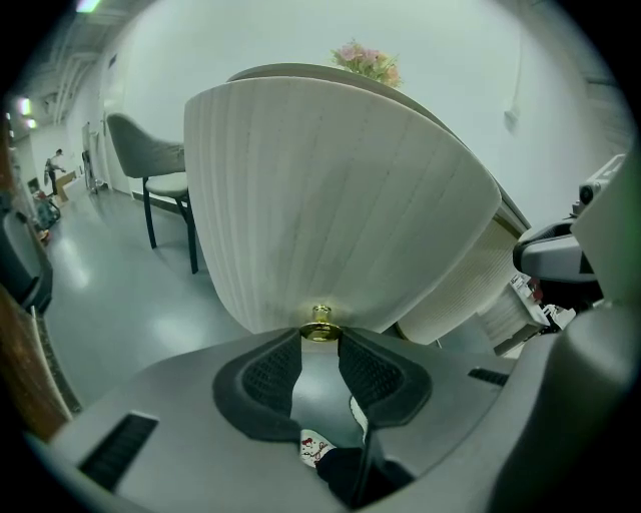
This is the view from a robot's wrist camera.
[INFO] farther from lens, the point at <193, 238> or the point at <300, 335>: the point at <193, 238>
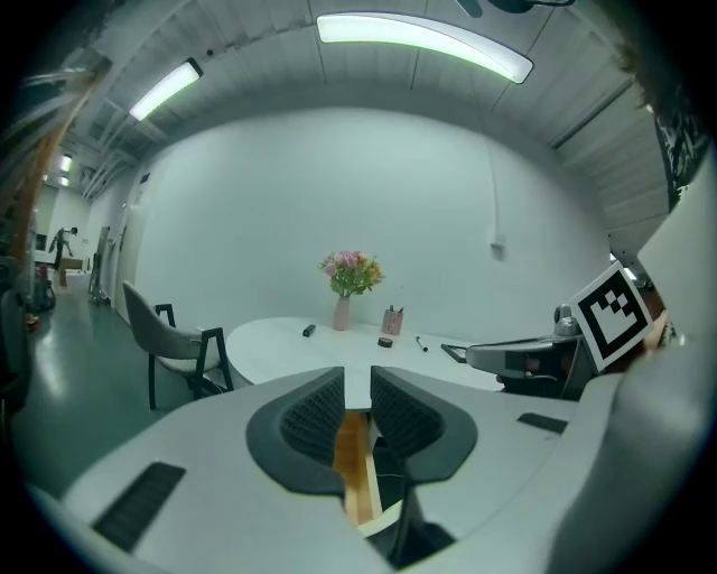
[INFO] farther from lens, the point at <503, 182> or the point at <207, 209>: the point at <207, 209>
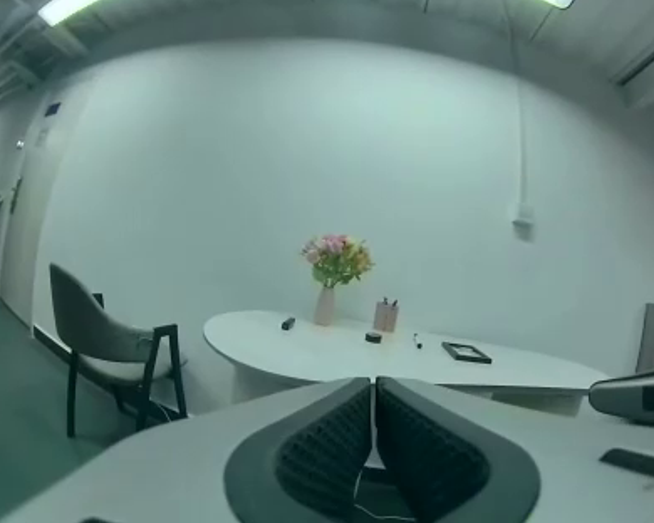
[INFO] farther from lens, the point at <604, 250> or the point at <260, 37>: the point at <260, 37>
